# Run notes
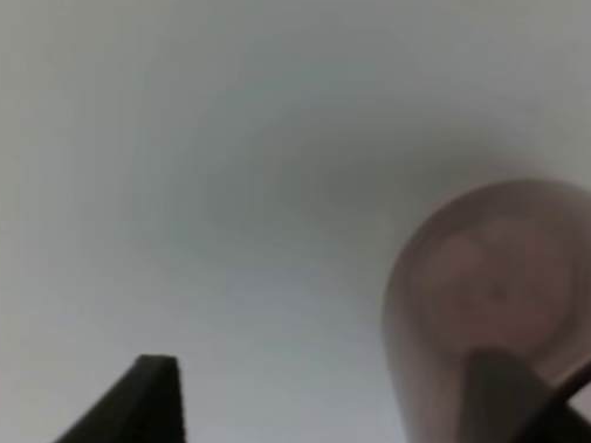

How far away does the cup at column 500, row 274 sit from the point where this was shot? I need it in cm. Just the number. 17.7
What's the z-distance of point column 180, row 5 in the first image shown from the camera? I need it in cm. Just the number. 16.0
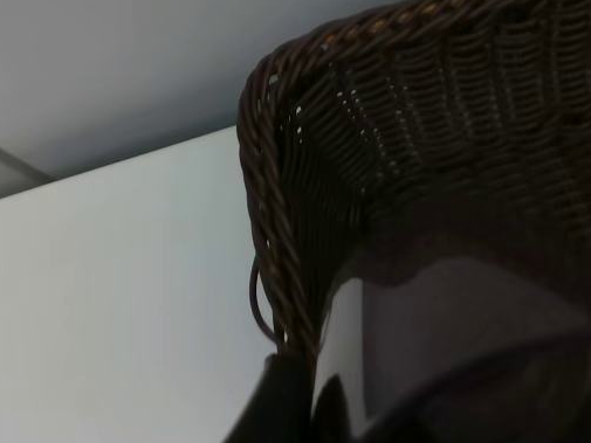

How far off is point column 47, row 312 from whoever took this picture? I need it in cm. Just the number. 37.6
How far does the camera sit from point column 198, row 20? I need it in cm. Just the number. 33.6
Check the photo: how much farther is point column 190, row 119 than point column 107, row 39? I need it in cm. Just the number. 7.2
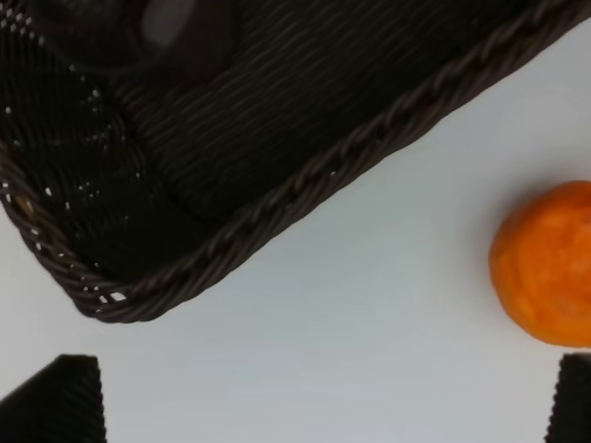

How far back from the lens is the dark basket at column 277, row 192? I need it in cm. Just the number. 26.4
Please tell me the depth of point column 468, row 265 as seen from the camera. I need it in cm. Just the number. 35.3
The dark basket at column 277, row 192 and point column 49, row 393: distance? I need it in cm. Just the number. 16.8
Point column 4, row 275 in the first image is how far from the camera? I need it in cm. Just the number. 17.5
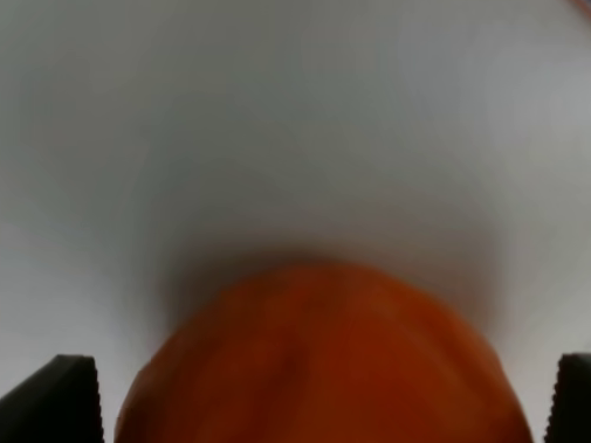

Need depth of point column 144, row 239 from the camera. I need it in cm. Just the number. 13.8
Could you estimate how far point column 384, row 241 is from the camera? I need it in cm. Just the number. 13.7
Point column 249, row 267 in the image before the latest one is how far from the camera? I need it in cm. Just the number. 37.7
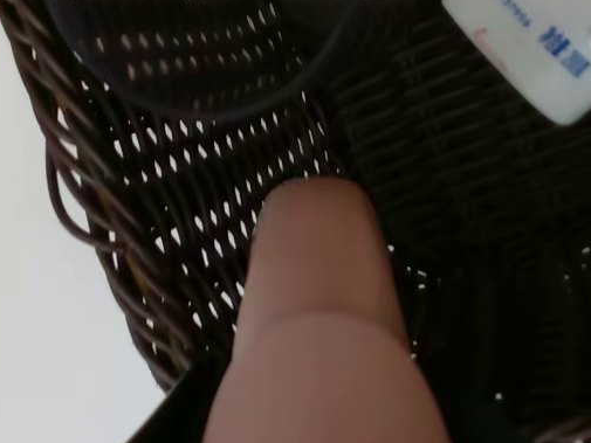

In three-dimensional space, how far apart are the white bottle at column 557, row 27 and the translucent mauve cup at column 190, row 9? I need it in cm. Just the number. 10.3
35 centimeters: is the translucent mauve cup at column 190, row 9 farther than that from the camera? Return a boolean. false
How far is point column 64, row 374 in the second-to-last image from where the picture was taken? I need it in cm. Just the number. 10.8
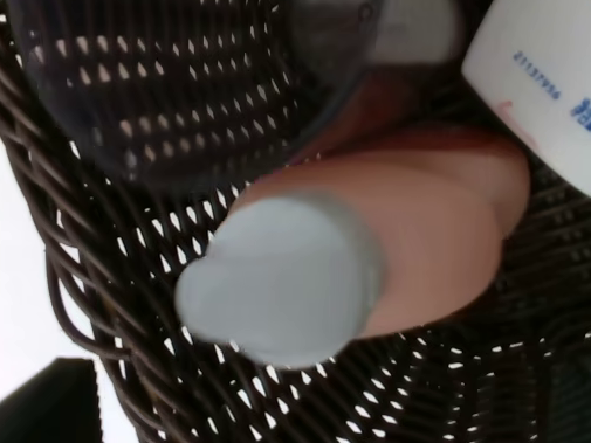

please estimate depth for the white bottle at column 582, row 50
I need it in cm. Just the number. 15.4
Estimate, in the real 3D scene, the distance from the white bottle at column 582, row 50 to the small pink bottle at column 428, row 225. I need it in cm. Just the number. 5.7
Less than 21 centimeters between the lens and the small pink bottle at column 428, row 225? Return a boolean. true
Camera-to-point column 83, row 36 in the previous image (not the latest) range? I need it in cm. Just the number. 17.7
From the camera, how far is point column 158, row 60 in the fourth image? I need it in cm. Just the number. 12.5
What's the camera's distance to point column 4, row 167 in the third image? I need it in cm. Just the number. 29.4
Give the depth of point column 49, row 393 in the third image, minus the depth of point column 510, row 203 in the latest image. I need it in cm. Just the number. -7.5
